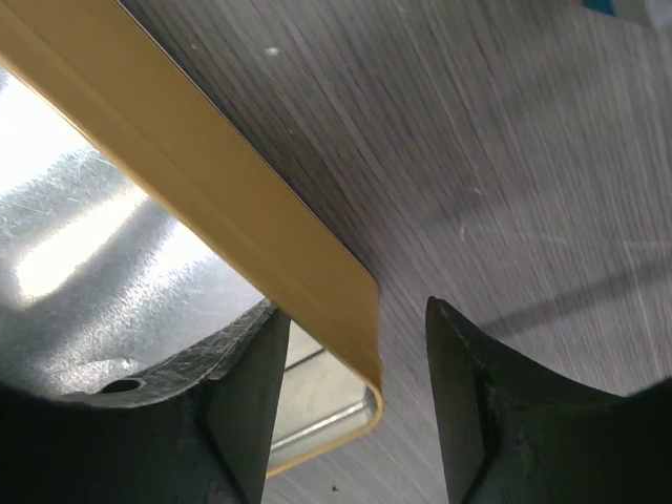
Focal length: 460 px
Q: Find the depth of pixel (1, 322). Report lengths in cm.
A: 21.3
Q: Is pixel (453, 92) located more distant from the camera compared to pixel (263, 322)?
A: yes
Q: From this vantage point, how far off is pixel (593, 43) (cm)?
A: 13.7
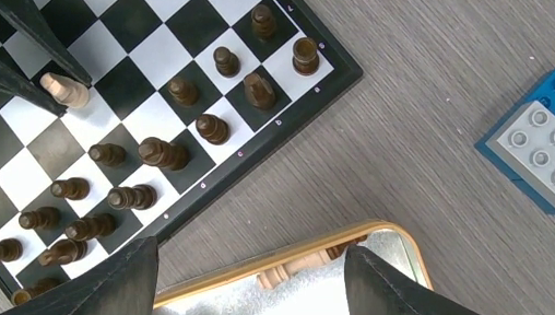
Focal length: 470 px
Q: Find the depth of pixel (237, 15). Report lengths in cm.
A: 31.3
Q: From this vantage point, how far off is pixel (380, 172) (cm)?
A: 31.5
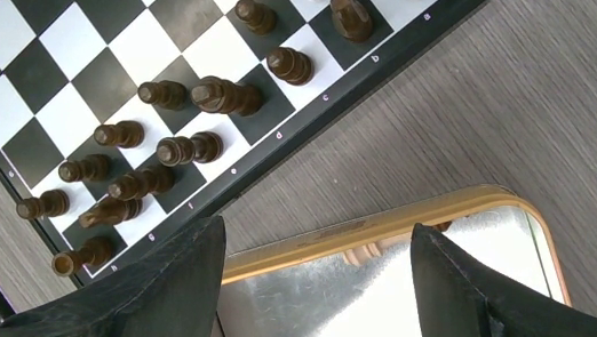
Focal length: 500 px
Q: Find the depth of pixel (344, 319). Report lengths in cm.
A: 27.6
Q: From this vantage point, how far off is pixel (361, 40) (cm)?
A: 24.4
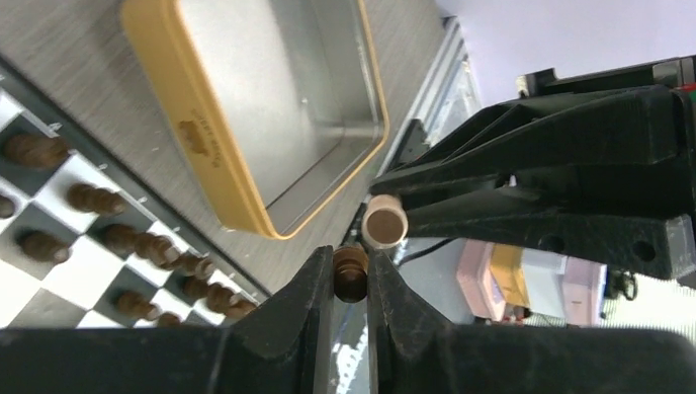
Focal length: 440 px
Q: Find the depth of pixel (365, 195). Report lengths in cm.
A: 51.9
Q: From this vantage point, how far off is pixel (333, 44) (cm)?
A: 41.0
